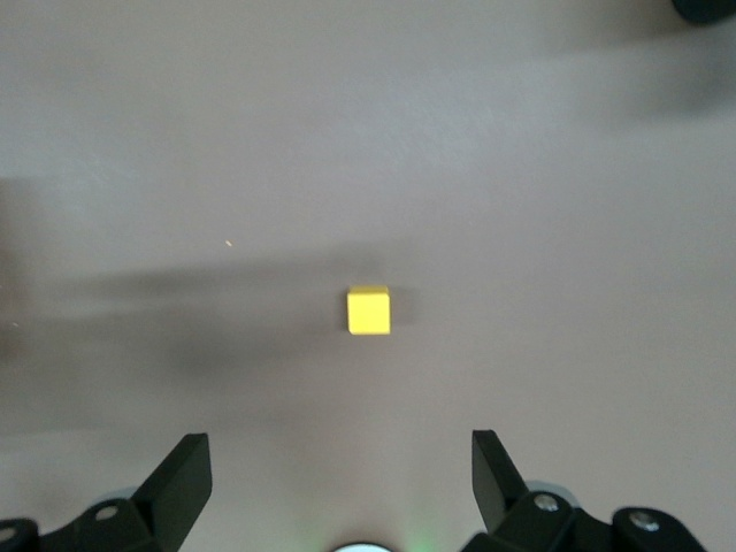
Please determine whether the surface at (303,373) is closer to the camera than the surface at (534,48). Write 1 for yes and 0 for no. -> 0
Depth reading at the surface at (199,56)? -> 0.533 m.
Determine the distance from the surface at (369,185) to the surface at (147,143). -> 0.283 m.
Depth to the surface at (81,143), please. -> 0.554 m.
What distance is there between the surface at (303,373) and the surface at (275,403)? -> 0.060 m.
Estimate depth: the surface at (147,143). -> 0.553 m.
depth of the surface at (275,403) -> 0.623 m.
